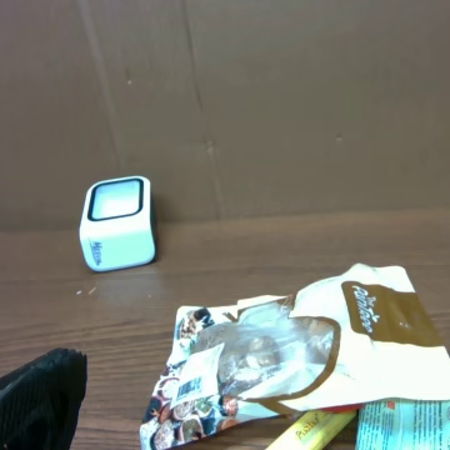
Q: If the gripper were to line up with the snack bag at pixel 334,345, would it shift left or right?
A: The snack bag at pixel 334,345? right.
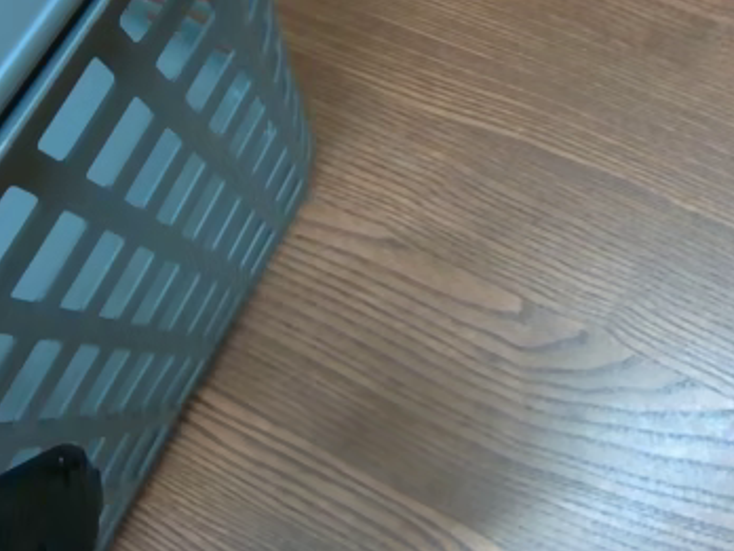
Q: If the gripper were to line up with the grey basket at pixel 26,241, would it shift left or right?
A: The grey basket at pixel 26,241? left.
